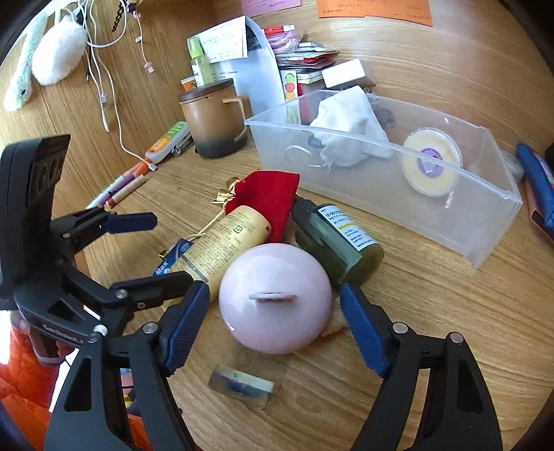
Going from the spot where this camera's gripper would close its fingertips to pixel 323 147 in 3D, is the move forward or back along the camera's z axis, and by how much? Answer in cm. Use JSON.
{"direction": "forward", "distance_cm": 3.6}

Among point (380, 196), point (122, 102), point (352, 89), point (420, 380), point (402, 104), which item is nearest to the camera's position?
point (420, 380)

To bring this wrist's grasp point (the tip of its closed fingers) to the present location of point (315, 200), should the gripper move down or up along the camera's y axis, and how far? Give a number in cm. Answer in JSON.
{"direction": "up", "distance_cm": 6.7}

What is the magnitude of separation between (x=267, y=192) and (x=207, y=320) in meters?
0.112

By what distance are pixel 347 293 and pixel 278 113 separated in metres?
0.214

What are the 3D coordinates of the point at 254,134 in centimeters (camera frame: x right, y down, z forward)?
(-2.0, -10.1, 20.9)

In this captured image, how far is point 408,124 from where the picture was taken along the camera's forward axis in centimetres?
21.4

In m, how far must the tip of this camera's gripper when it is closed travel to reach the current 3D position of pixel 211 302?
0.056

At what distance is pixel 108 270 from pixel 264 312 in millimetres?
214

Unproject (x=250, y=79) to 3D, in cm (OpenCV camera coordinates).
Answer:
(-4.1, -26.3, 30.3)

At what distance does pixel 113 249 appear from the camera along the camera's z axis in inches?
8.48

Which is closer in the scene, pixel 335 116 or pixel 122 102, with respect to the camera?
pixel 335 116

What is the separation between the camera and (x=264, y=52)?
0.243 meters

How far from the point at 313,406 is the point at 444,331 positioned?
0.100m

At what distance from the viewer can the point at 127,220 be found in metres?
0.169

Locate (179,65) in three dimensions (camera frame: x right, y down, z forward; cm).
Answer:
(-20.4, -35.7, 32.4)

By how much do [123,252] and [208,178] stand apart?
15.0 centimetres

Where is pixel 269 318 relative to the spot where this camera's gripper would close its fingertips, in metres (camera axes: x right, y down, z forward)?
(-0.003, 0.004, -0.035)

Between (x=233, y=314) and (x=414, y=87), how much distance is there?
1.367 feet

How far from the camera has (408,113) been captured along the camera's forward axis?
20.4 cm

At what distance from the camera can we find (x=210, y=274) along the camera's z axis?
0.455 feet

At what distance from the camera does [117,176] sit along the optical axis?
0.331 m

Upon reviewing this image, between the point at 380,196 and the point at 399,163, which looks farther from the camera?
the point at 380,196

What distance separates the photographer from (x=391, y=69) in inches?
9.81

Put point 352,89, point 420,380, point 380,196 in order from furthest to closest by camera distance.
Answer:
1. point 352,89
2. point 380,196
3. point 420,380

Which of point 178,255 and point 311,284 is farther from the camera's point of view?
point 178,255

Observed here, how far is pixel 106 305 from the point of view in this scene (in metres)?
0.079
